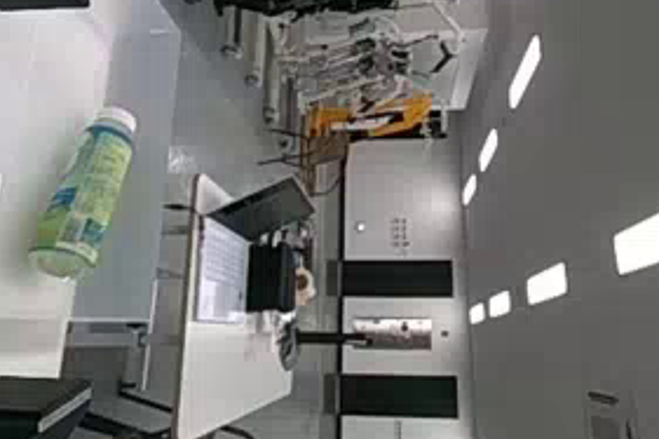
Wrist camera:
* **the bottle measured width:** 2 in
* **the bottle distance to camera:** 18 in
